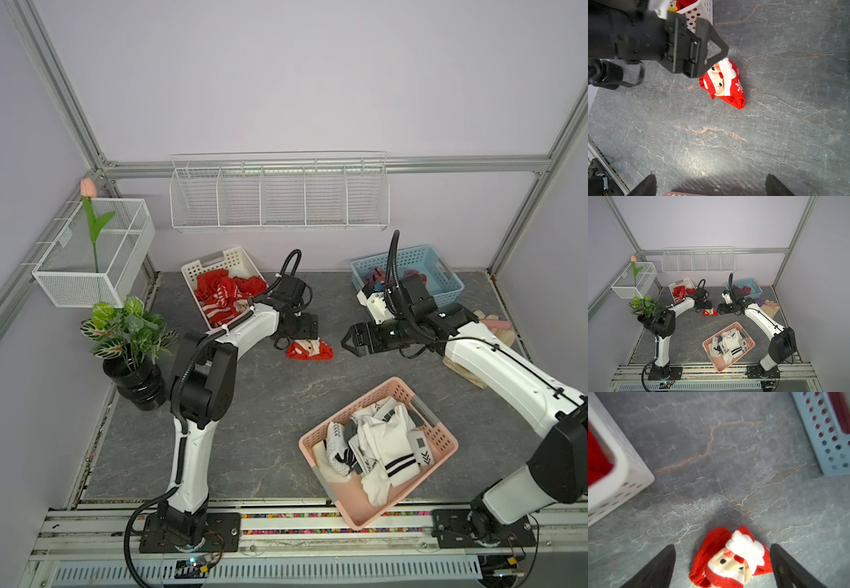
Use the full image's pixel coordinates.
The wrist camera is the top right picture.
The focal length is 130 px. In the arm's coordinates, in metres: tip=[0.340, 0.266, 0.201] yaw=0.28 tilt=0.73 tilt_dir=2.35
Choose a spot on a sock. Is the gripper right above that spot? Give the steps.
Sock: at (723, 82)
Spot straight below the gripper: (745, 151)
Gap right in the image ≈ -0.034 m
Gap up in the image ≈ 0.131 m
Image right, in the arm's axes = (cos(yaw), sin(yaw)) = (cos(0.28), sin(0.28)) = (0.961, 0.276)
Image up, in the arm's axes = (-sin(yaw), cos(yaw)) = (-0.276, 0.961)
Move = gap right * image right + gap up * image up = -0.034 * (0.961, 0.276) + 0.131 * (-0.276, 0.961) = (-0.069, 0.117) m
New position = tip + move = (0.340, 0.266) + (-0.069, 0.117) = (0.271, 0.383) m
Length of the move = sqrt((-0.069)^2 + 0.117^2) = 0.136 m
Lined up (within 0.02 m)? 0.136 >= 0.02, so no
